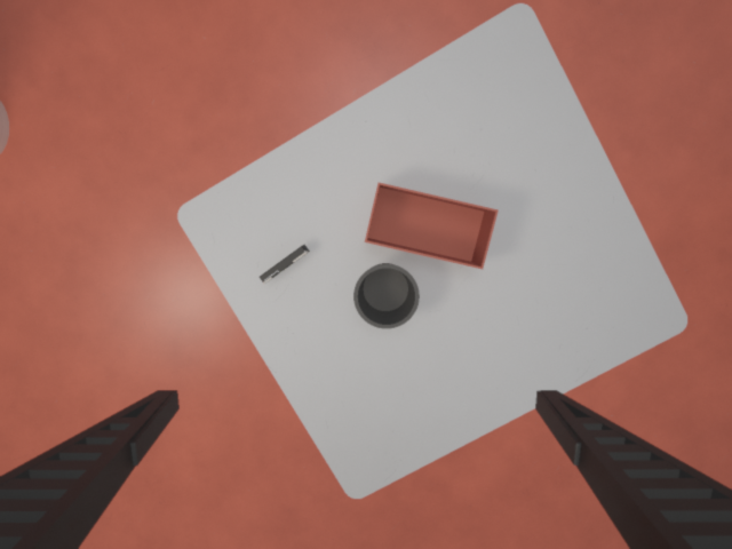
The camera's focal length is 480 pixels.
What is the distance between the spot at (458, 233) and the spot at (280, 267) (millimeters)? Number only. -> 188
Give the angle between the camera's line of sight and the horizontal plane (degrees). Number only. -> 82
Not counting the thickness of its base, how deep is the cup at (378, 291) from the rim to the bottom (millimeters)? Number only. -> 45
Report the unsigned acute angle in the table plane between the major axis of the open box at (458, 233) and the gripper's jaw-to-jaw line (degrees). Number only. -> 13
